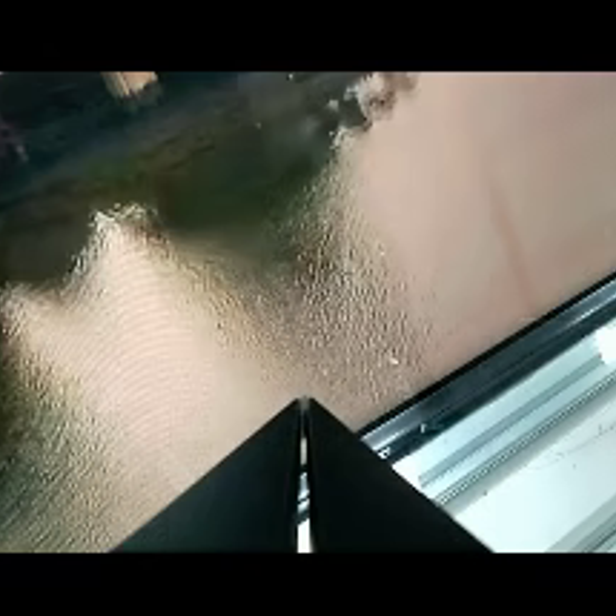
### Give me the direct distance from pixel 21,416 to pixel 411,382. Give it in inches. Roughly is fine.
8 inches or so.

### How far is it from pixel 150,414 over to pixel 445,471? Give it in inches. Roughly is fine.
Around 7 inches, point to point.

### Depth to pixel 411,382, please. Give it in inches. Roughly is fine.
About 15 inches.

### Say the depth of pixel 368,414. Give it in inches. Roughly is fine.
Close to 15 inches.

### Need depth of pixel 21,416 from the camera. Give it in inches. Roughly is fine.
Depth: 12 inches.

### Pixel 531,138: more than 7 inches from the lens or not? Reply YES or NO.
YES

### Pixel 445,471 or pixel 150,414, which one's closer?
That's pixel 150,414.

